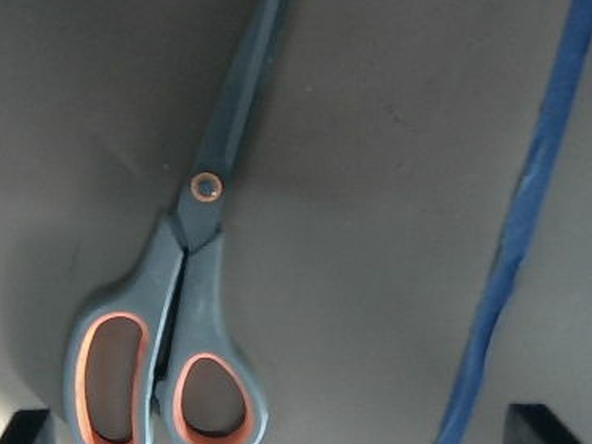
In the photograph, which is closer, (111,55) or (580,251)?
(111,55)

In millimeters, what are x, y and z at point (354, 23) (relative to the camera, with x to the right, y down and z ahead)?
(19, -66, 250)

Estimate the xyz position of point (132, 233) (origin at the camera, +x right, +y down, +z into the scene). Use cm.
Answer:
(-5.9, 0.4, 26.6)

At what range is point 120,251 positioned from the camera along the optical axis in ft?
0.879

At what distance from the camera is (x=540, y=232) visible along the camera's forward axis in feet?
0.897

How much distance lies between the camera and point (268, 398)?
287mm

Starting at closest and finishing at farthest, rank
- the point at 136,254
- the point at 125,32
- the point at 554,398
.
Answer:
1. the point at 125,32
2. the point at 136,254
3. the point at 554,398

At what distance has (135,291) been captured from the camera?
0.860ft

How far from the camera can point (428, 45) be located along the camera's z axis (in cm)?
25.4

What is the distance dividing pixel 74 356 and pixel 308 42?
0.140 metres

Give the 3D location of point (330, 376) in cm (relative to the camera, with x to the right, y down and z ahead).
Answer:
(1.3, 5.9, 28.5)

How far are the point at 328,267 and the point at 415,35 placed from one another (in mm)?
85

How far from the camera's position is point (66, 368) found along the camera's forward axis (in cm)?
27.1

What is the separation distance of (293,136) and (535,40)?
85 millimetres

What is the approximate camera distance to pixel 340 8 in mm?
249

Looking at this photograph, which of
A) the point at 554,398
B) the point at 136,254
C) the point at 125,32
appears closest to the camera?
the point at 125,32

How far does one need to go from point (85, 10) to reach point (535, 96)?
15.3 centimetres

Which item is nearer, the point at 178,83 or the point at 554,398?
the point at 178,83

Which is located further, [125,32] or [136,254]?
[136,254]

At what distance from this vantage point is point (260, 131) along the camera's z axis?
0.258 meters

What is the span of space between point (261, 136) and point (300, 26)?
39mm

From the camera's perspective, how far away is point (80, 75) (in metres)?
0.250

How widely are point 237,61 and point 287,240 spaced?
0.066m
